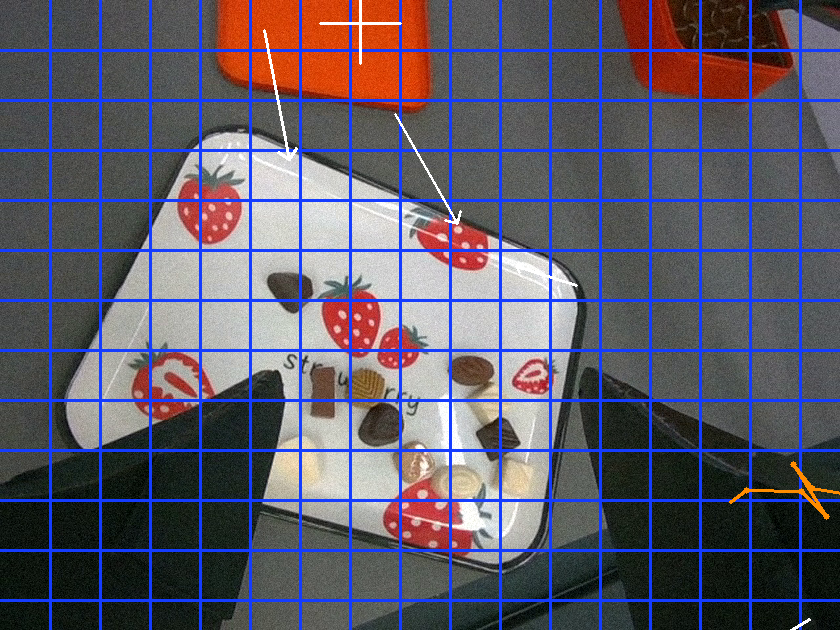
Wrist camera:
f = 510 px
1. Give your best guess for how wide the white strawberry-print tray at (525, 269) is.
13.9 in.
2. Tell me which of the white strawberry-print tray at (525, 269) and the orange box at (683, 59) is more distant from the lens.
The orange box.
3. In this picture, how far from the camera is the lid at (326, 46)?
17.9 in.
